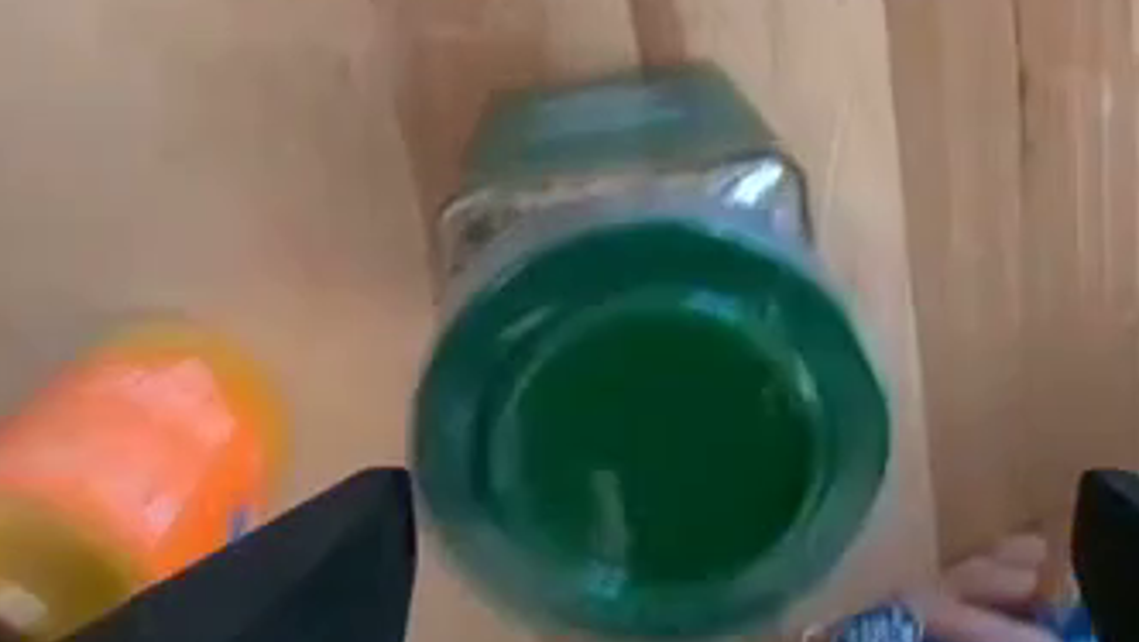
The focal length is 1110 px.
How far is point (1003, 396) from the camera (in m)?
0.22
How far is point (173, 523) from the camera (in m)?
0.16
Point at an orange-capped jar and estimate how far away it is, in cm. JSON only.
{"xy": [77, 489], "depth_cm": 15.5}
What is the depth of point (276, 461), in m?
0.21
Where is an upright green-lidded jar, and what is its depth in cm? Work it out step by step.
Position in the image: (650, 417)
Edges: (411, 408), (852, 320)
Size in pixels = √((852 − 411)² + (408 − 320)²) = 450 px
True size ≈ 4.4 cm
Depth = focal length × true size / size in pixels = 1110 × 4.4 / 450 = 10.9 cm
